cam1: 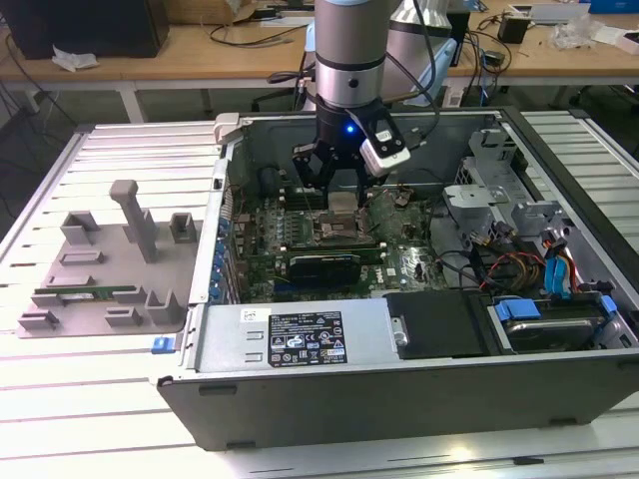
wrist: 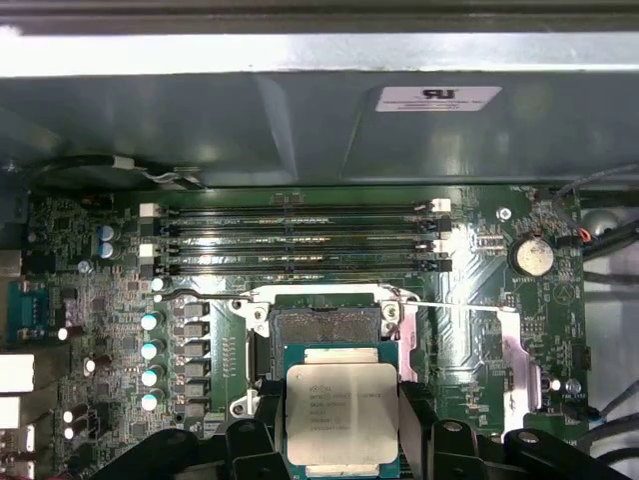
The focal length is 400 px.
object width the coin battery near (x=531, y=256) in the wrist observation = 2.2 centimetres
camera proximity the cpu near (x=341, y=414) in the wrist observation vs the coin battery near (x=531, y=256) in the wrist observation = The cpu
